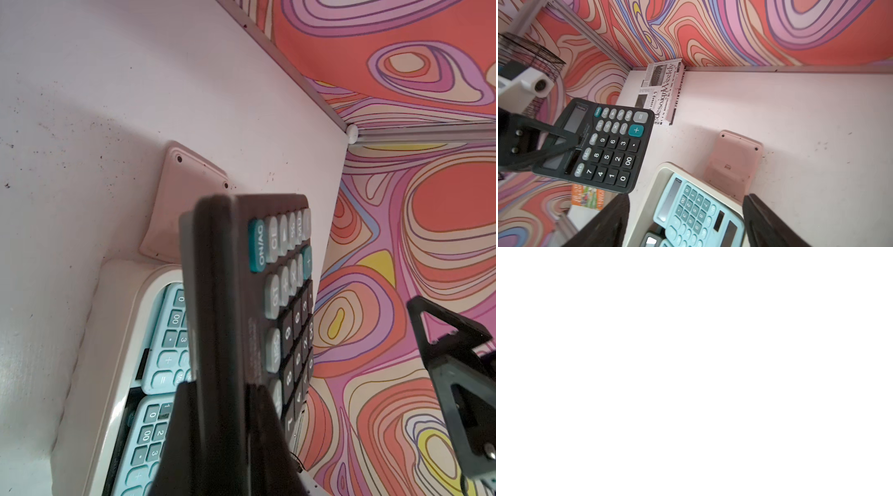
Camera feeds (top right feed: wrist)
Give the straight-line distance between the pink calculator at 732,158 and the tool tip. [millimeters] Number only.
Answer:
300
